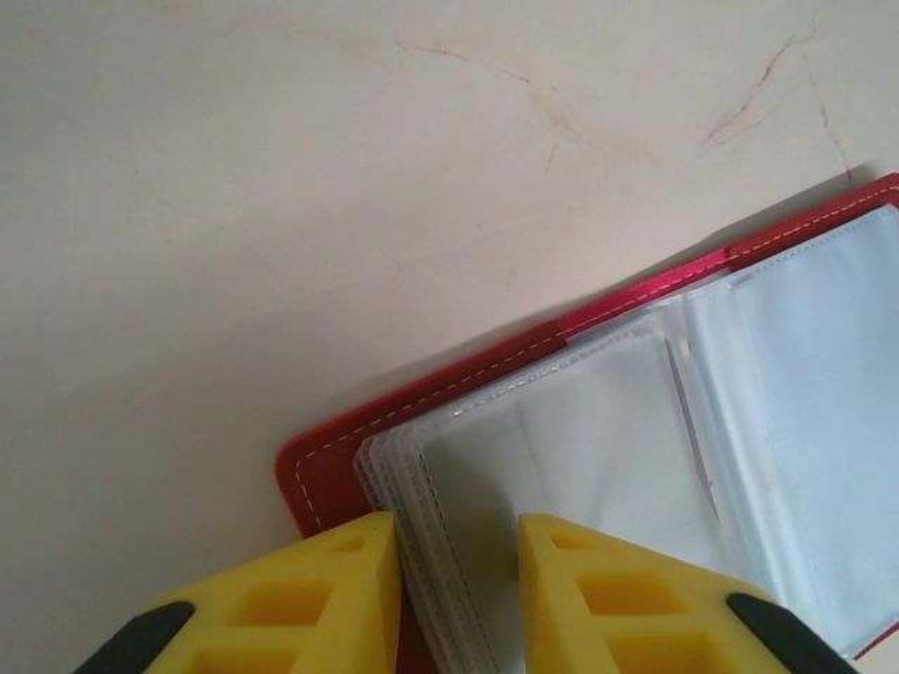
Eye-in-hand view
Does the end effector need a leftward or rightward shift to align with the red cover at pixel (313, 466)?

left

